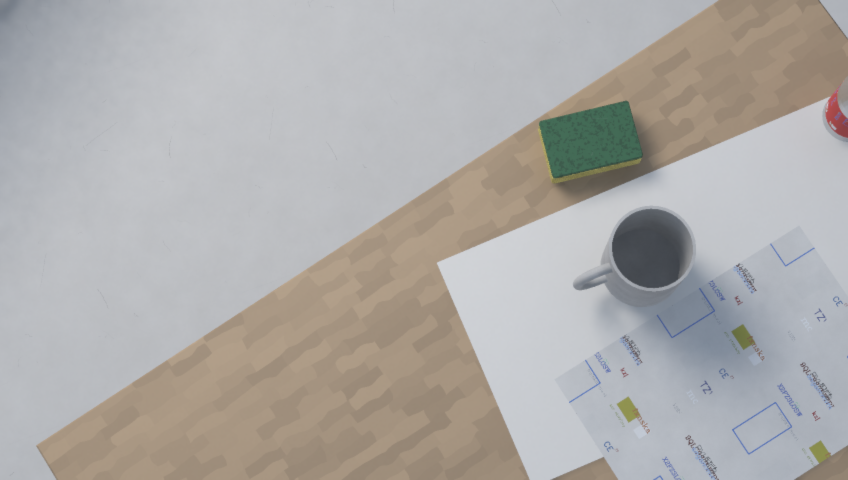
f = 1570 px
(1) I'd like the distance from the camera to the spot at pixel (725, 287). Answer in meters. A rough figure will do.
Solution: 1.6 metres.
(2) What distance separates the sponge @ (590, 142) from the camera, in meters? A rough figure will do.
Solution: 1.6 metres.
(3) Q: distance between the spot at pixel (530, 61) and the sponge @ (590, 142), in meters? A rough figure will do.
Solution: 0.8 metres.
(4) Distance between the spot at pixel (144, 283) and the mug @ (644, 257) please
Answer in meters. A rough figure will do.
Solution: 0.9 metres.
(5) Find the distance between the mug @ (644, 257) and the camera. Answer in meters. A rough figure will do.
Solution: 1.6 metres.
